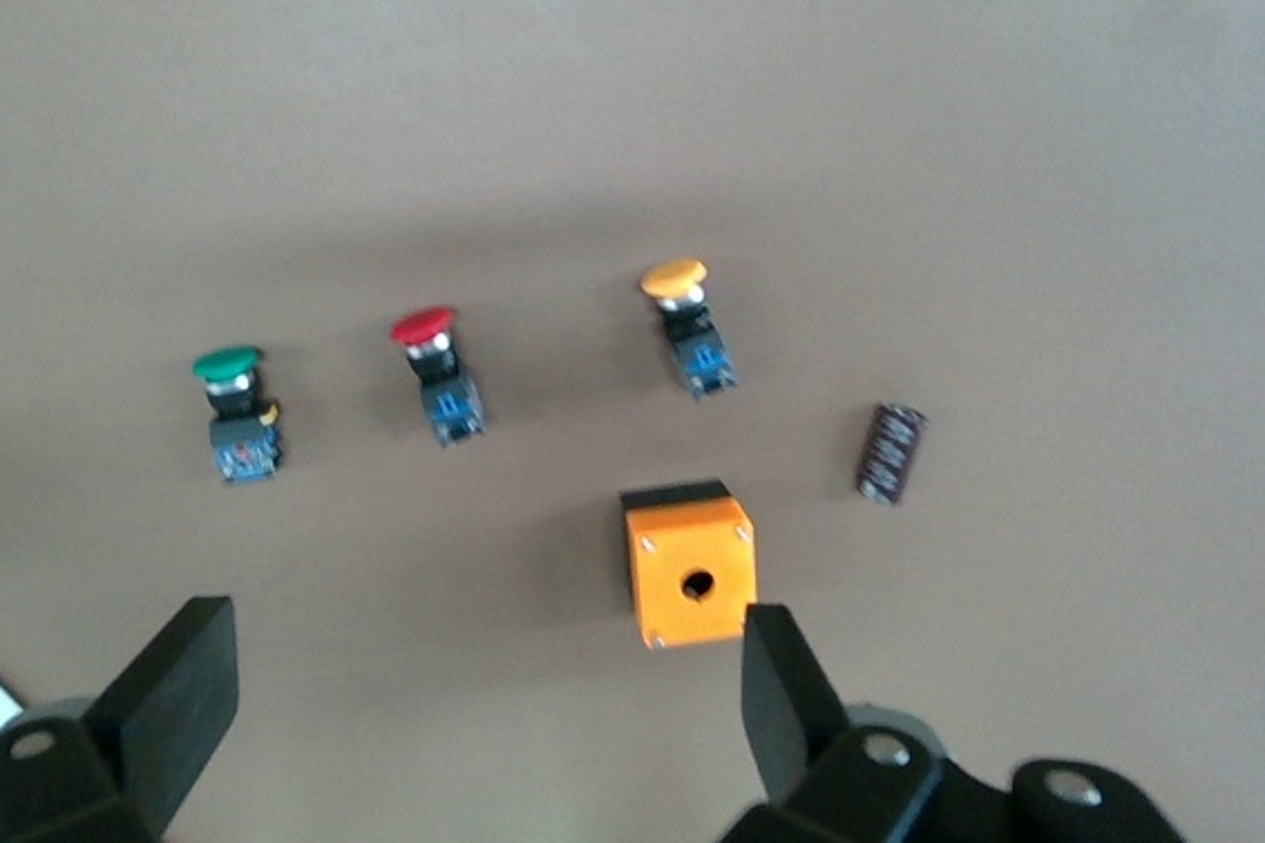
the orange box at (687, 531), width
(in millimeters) 76 mm
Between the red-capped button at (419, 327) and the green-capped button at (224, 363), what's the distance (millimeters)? 119 mm
